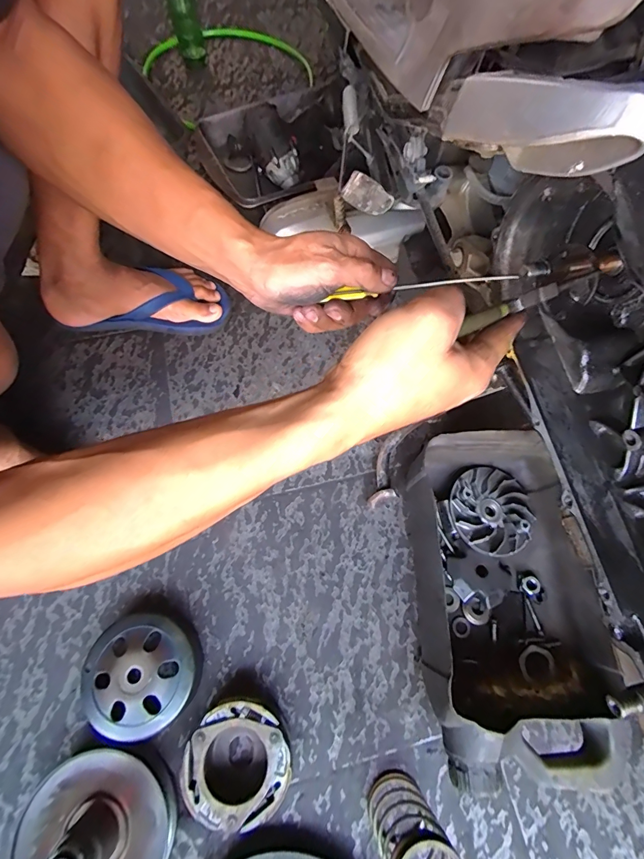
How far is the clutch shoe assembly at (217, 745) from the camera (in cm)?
40.0
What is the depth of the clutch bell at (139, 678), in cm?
42.3
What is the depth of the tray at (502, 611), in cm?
43.7
